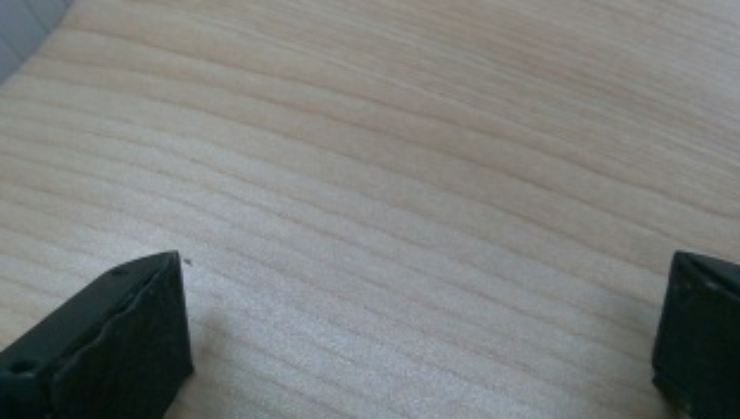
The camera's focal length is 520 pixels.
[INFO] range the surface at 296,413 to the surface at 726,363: 6.8 cm
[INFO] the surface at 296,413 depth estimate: 9.2 cm
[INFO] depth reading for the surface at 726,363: 6.9 cm
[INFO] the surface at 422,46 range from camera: 13.3 cm
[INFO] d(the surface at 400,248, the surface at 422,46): 5.6 cm
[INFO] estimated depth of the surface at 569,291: 10.2 cm
